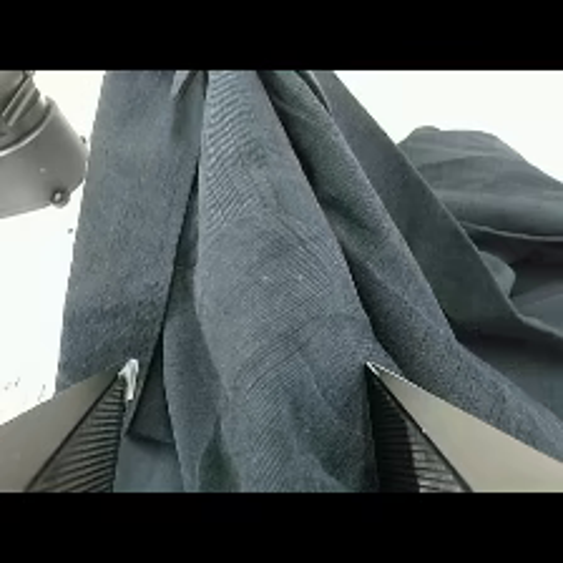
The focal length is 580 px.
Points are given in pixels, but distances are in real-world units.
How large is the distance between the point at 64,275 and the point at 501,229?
389 millimetres

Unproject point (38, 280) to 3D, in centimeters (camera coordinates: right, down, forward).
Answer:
(-20.2, -3.2, 56.6)

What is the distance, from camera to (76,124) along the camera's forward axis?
2.486 ft

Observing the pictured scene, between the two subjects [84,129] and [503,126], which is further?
[84,129]

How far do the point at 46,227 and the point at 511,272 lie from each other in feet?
1.538

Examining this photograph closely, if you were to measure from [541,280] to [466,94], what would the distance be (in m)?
0.246

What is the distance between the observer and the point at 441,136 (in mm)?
448

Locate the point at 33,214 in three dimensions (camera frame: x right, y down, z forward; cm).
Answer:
(-23.4, -10.9, 64.2)

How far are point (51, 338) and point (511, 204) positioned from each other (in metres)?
0.376

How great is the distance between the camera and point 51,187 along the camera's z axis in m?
0.621

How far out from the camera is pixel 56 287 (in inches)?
21.59

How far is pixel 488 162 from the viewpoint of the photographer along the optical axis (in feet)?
1.347

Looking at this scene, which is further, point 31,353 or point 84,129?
point 84,129

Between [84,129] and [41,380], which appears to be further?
[84,129]

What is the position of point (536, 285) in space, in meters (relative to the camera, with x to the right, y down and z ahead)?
(0.172, -0.016, 0.341)

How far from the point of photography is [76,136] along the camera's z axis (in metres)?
0.644

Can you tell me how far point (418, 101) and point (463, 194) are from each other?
7.45 inches

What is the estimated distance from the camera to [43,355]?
493 millimetres

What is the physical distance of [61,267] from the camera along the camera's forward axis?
56.6cm

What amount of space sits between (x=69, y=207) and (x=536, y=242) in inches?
18.30

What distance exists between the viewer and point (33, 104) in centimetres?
58.8
